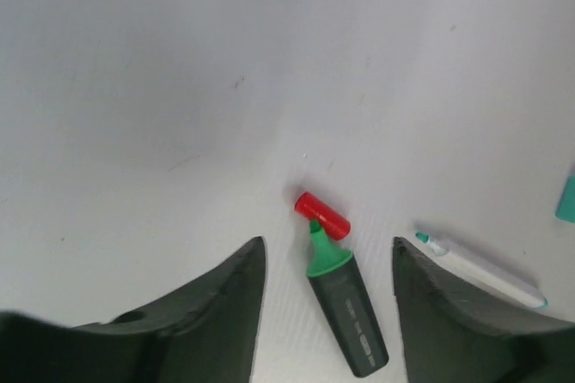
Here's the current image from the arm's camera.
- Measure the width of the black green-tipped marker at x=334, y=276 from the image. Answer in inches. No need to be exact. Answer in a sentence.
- My estimate is 1 inch.
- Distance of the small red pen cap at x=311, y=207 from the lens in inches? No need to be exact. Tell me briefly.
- Maybe 7 inches.
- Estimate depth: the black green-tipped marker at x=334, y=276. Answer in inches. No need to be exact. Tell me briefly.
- 8 inches or so.
